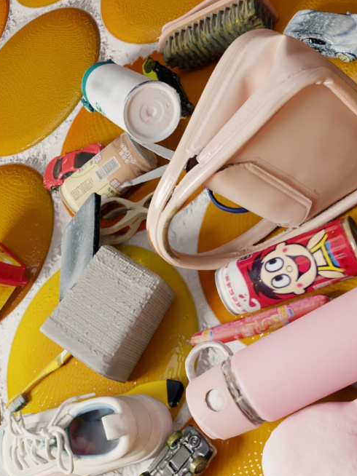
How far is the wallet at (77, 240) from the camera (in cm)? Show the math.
Opposite edges: (96, 193), (59, 300)
True size parallel to the image plane ~ 13.4 cm
Size in pixels = sqrt((96 - 59)**2 + (300 - 193)**2) = 113 px
Focal length ~ 670 px
Depth = focal length * true size / size in pixels = 670 * 13.4 / 113 = 79.5 cm
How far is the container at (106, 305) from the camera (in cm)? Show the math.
Opposite edges: (146, 267), (80, 361)
True size parallel to the image plane ~ 12.1 cm
Size in pixels = sqrt((146 - 80)**2 + (361 - 267)**2) = 115 px
Depth = focal length * true size / size in pixels = 670 * 12.1 / 115 = 70.5 cm
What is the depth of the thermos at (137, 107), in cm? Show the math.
Opposite edges: (83, 77), (178, 124)
True size parallel to the image plane ~ 12.9 cm
Size in pixels = sqrt((178 - 83)**2 + (124 - 77)**2) = 106 px
Depth = focal length * true size / size in pixels = 670 * 12.9 / 106 = 81.5 cm
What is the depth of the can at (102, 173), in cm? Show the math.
Opposite edges: (67, 209), (147, 149)
True size parallel to the image plane ~ 12.3 cm
Size in pixels = sqrt((147 - 67)**2 + (209 - 149)**2) = 100 px
Depth = focal length * true size / size in pixels = 670 * 12.3 / 100 = 82.4 cm
